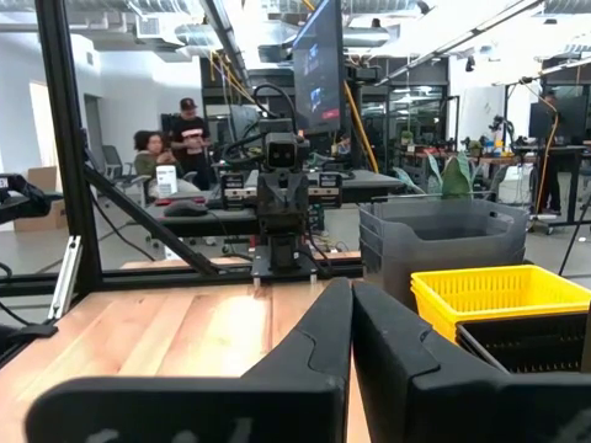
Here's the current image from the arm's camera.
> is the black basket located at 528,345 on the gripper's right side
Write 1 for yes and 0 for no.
1
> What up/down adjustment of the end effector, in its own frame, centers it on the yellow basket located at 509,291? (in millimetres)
You'd move 193 millimetres down.
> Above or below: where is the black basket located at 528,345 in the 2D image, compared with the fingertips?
The black basket located at 528,345 appears below the fingertips in the 2D image.
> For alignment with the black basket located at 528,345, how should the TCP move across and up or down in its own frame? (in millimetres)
You'd move 177 millimetres right and 169 millimetres down.
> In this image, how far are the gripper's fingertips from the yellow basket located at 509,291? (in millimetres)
Distance is 442 millimetres.
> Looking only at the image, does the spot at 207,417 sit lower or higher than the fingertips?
The spot at 207,417 is lower in the image.
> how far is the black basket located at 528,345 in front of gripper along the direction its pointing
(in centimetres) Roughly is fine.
20 centimetres forward.
